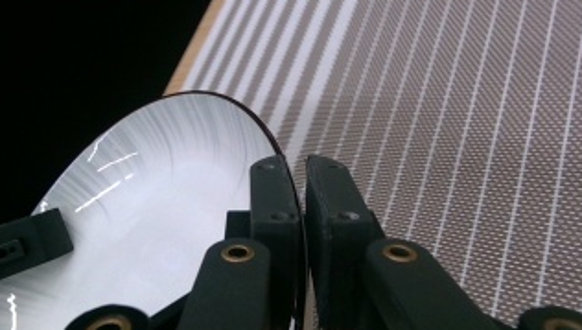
Q: Is it more than 0.15 meters from the camera to the spot at 328,39? Reply YES or NO.
A: YES
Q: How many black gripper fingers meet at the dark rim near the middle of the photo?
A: Two black gripper fingers meet at the rim.
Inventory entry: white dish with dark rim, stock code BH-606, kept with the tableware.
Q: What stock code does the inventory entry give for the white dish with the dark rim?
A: The stock code given is BH-606.
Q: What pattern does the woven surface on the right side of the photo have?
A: It has pale stripes running across a grey-brown weave.
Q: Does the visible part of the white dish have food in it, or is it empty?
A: The visible part of the dish is empty.
